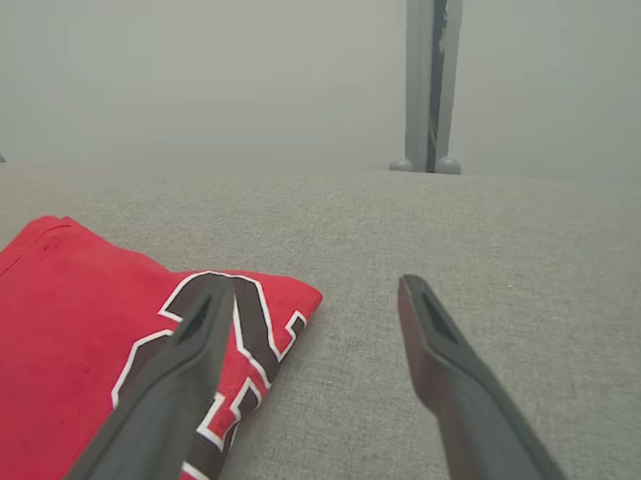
(1) What's the additional depth of the spot at pixel (x=163, y=134) compared with the spot at pixel (x=587, y=63) in millimeters? Roughly is fine. Tell me briefly.
Solution: Estimated 257 mm.
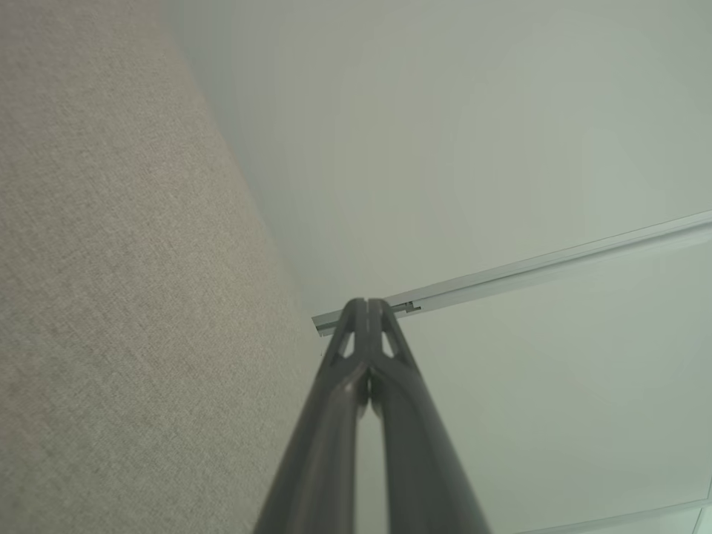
(2) What's the additional depth of the spot at pixel (x=235, y=406) compared with the spot at pixel (x=63, y=431) in millimeters? Roughly is fine. Tell me briefly.
Solution: Estimated 111 mm.
